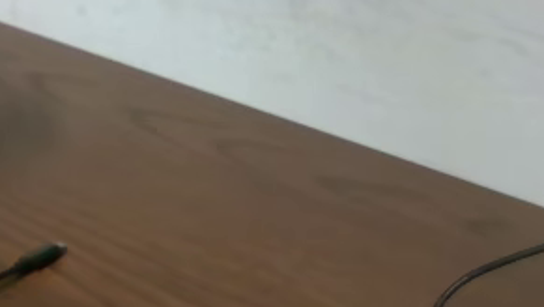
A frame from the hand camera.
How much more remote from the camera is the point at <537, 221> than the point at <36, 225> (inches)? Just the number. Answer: 5.2
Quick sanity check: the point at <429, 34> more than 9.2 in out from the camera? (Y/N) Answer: Y
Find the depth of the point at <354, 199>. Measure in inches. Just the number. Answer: 20.3
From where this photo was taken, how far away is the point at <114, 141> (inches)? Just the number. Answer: 21.0
